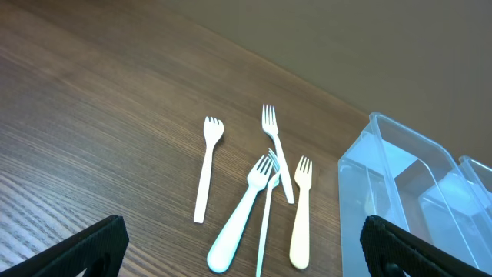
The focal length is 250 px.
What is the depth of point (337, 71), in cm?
57.5
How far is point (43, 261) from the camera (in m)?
0.060
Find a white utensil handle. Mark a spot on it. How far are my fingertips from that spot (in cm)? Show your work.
Where the fingertips would meet: at (243, 227), depth ≈ 9.5 cm
White utensil handle: at (223, 250), depth ≈ 23.2 cm
Ahead = object depth - fingertip depth = 23.2 - 9.5 = 13.7 cm
Right of the fingertips ≈ -2.0 cm
Down from the fingertips ≈ 7.0 cm
Distance = sqrt(ahead^2 + right^2 + down^2) = sqrt(13.7^2 + (-2.0)^2 + 7.0^2) = 15.5 cm
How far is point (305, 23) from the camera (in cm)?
53.6
